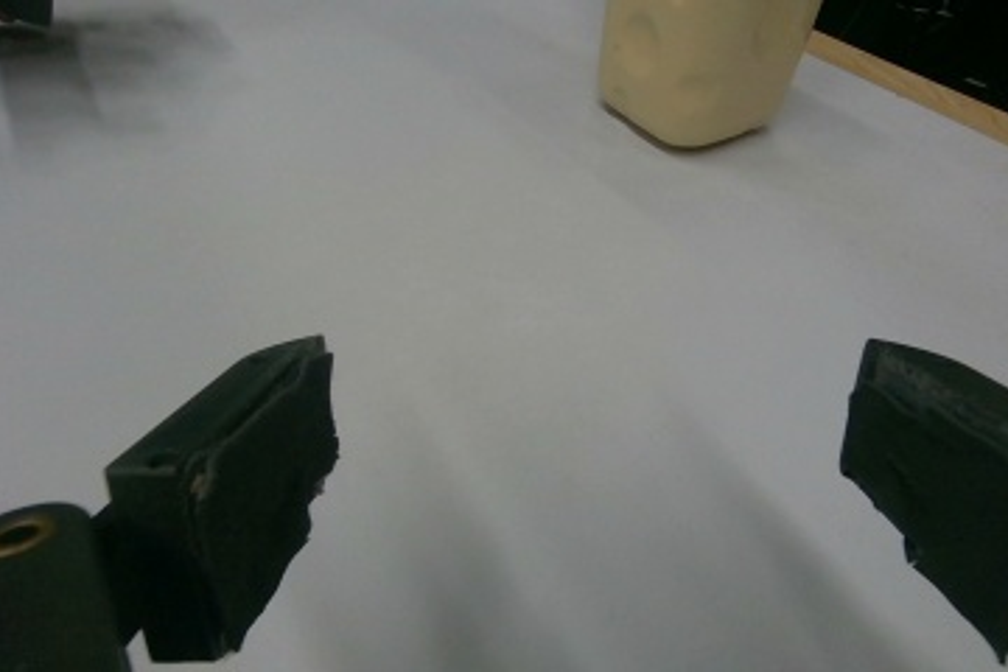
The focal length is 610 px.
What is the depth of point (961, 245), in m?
0.276
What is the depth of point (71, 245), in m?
0.251
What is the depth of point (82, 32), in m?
0.392
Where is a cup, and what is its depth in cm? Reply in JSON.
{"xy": [701, 71], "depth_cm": 28.0}
